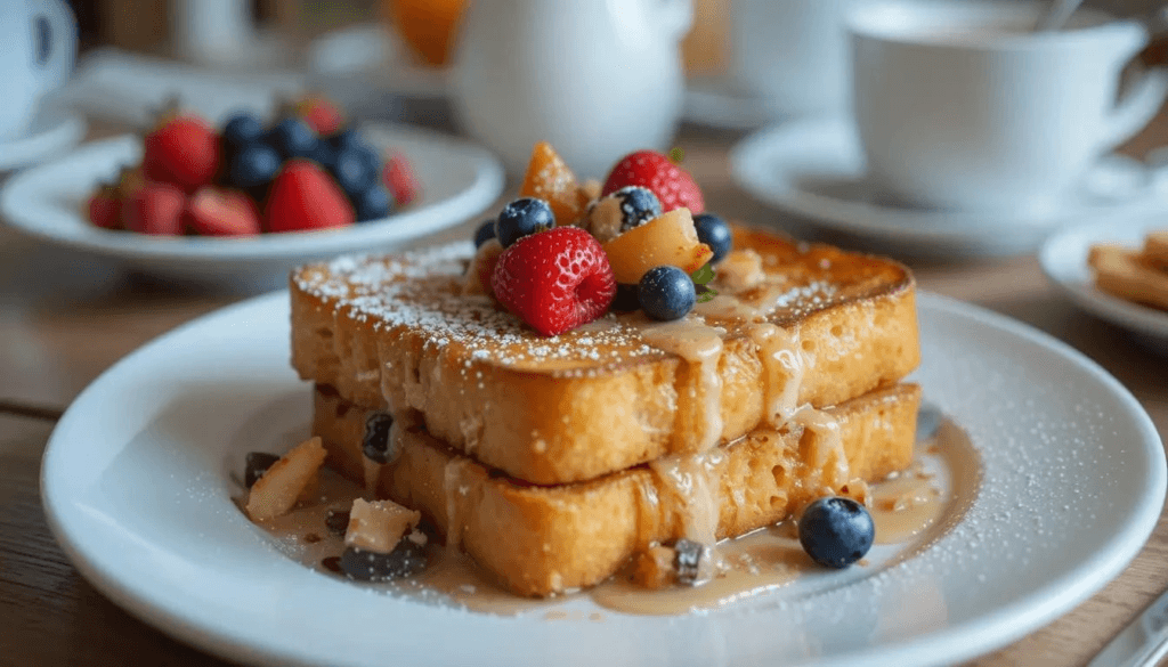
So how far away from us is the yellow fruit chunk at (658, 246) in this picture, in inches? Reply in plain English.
The estimated depth of the yellow fruit chunk at (658, 246) from the camera is 15.3 in.
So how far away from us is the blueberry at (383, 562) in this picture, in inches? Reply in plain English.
The estimated depth of the blueberry at (383, 562) from the camera is 14.1 in.
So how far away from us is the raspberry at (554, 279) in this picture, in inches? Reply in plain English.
The estimated depth of the raspberry at (554, 279) from the camera is 14.7 in.
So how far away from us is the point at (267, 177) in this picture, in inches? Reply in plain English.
The estimated depth of the point at (267, 177) from the camera is 22.1 in.
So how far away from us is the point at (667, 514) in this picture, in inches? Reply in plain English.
The estimated depth of the point at (667, 514) from the camera is 14.7 in.
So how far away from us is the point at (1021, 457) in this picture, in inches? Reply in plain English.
The estimated depth of the point at (1021, 457) from the camera is 15.5 in.
